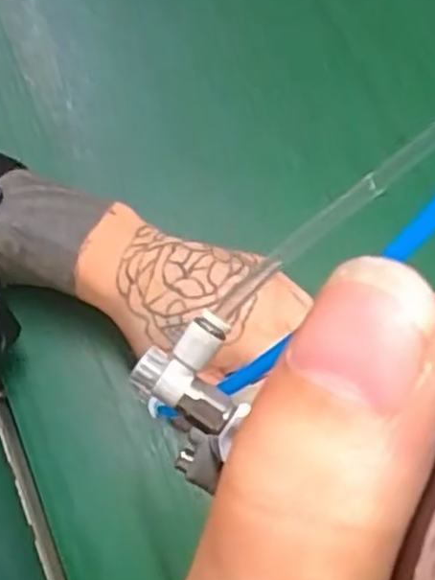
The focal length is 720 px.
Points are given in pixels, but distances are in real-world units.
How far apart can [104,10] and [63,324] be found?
29.8 centimetres

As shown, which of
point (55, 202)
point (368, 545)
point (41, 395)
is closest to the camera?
point (368, 545)

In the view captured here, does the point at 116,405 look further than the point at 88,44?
No

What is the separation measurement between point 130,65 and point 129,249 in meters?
0.36

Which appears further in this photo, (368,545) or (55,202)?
(55,202)

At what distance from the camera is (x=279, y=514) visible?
2.93 inches

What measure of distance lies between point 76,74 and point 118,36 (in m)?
0.07

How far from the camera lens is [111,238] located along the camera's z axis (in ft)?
1.15

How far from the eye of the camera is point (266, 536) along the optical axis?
0.245 ft

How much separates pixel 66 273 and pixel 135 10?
301 millimetres

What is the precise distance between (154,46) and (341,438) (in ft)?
1.97

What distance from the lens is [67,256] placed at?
0.35m

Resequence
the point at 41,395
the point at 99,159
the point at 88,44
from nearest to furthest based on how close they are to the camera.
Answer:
the point at 41,395 < the point at 88,44 < the point at 99,159

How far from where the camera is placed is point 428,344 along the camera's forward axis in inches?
3.03

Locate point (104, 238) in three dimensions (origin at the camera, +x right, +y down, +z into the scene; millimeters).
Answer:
(-55, -25, 350)

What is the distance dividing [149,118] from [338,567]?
0.71m

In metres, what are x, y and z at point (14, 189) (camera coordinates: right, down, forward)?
(-0.101, -0.050, 0.357)

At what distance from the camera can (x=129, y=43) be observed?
2.033 ft

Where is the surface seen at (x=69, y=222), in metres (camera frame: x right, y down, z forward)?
(-0.072, -0.033, 0.350)

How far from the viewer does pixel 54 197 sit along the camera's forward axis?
36.0 cm

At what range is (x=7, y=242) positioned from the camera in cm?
35.2

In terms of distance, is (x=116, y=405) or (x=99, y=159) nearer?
(x=116, y=405)

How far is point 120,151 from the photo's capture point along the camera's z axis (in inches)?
30.75
